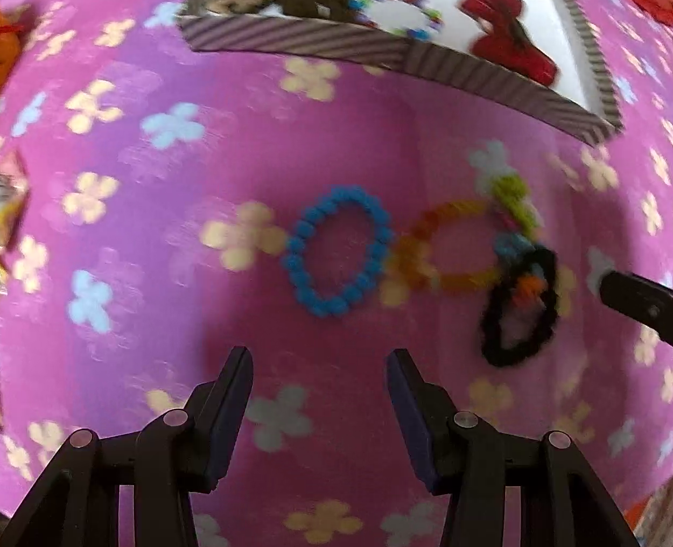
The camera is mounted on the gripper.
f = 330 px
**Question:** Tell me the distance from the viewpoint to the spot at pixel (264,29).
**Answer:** about 16.0 centimetres

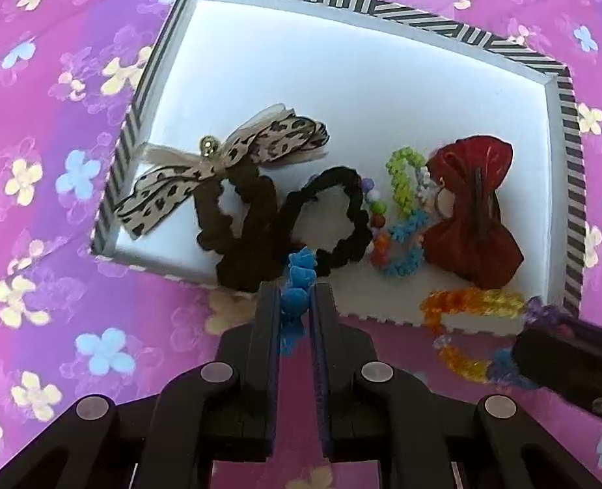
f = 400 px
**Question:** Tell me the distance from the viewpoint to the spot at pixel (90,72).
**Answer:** about 27.4 centimetres

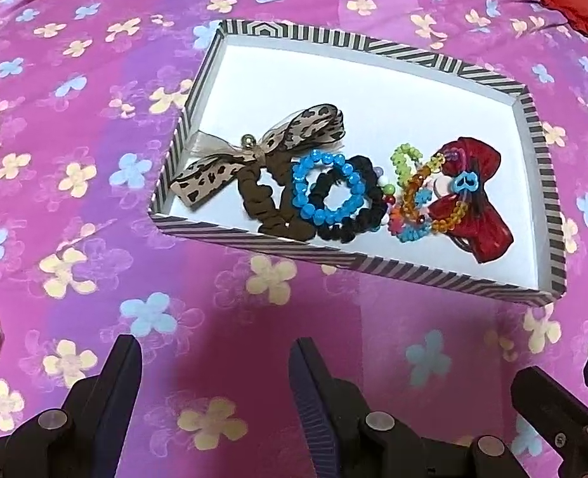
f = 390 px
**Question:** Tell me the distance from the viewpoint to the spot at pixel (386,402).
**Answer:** about 25.3 centimetres

